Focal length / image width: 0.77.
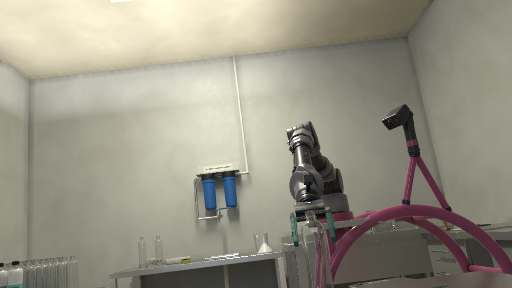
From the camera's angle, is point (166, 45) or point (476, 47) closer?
point (476, 47)

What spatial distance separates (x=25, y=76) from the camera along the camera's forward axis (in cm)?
370.0

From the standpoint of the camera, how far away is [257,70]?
378.4cm

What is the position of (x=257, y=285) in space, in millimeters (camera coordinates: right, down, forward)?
(13, 1195, 3335)

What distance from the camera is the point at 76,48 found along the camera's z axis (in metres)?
3.324

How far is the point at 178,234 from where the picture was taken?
343.5 centimetres

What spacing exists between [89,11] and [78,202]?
1.656m

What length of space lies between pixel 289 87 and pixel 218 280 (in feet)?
6.070

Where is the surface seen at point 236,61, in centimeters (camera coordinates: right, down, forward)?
(-18.8, -79.5, 380.7)

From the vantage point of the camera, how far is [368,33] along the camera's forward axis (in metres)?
3.710

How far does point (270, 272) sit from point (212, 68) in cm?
194.5

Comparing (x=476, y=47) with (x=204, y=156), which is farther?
(x=204, y=156)

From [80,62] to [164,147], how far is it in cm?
107.4

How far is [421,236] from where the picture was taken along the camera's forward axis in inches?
104.97

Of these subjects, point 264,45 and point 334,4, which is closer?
point 334,4

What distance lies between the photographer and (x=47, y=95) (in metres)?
3.736

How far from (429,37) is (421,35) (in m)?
0.153

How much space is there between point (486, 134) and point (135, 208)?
2853 millimetres

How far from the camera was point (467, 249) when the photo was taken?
2.172 metres

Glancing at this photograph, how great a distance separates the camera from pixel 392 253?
2.787 m

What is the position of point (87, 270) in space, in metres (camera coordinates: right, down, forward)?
(-1.438, 1.079, 3.370)

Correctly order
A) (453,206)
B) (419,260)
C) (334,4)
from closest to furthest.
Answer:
(419,260), (334,4), (453,206)

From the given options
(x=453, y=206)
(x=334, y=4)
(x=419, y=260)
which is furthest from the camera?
(x=453, y=206)
